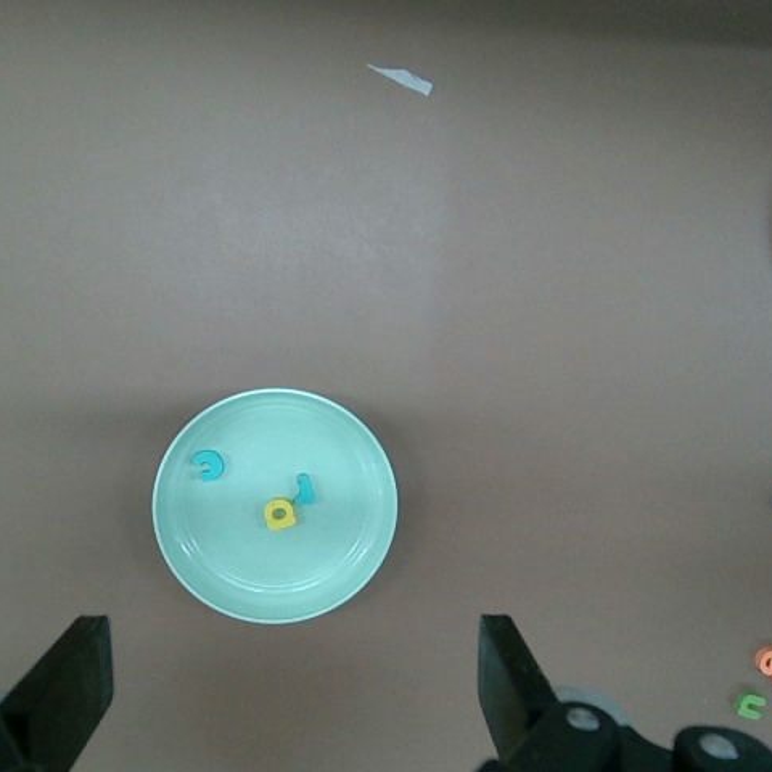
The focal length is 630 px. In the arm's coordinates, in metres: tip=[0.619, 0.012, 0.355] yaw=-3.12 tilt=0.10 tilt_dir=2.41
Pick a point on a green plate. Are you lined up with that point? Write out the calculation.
Green plate: at (248, 570)
Spot straight below the gripper: (292, 403)
Gap right in the picture ≈ -0.041 m
Gap up in the picture ≈ -0.143 m
Picture right, in the arm's axes = (cos(yaw), sin(yaw)) = (cos(-3.12), sin(-3.12)) = (-1.000, -0.022)
Picture up, in the arm's axes = (-sin(yaw), cos(yaw)) = (0.022, -1.000)
Move = gap right * picture right + gap up * picture up = -0.041 * (-1.000, -0.022) + (-0.143) * (0.022, -1.000) = (0.038, 0.144) m
New position = tip + move = (0.619, 0.012) + (0.038, 0.144) = (0.657, 0.156) m
Length of the move = sqrt(0.038^2 + 0.144^2) = 0.149 m
Lined up (within 0.02 m)? 0.149 >= 0.02, so no
